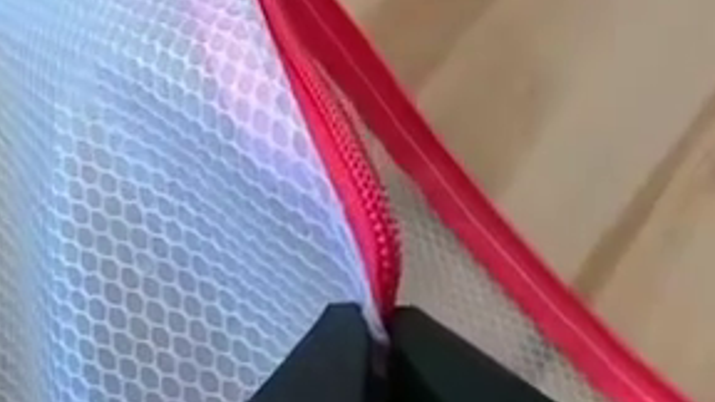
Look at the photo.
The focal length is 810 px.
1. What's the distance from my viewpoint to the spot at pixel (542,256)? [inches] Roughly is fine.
approximately 11 inches
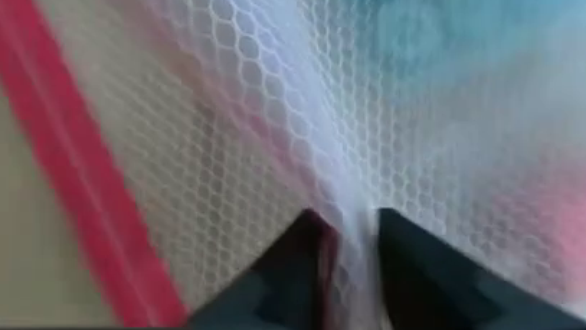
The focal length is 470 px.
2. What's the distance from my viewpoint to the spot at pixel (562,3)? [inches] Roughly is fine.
approximately 6 inches
